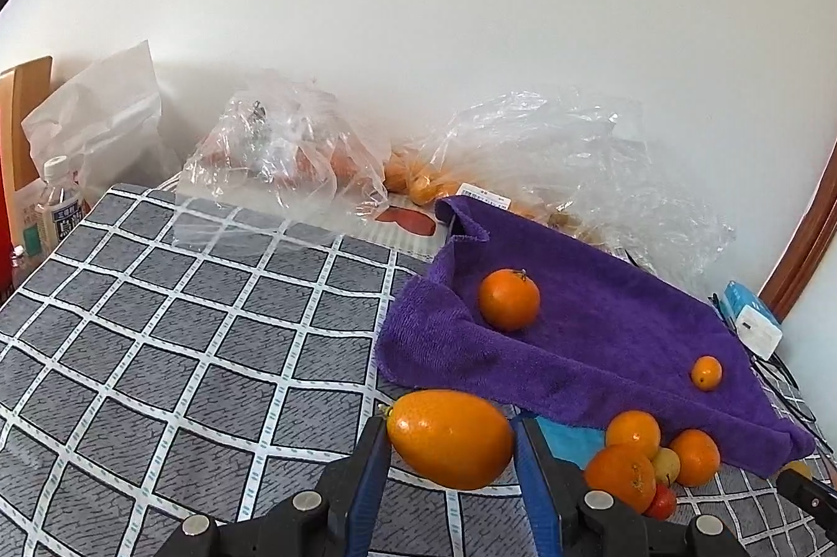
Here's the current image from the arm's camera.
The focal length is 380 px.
How wide is the oblong orange fruit, for grasping purposes? (Unit: cm) Leave out the unit.
3.9
Estimate the distance between the camera and the checked tabletop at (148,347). (Unit: cm) Leave out the unit.
14.8
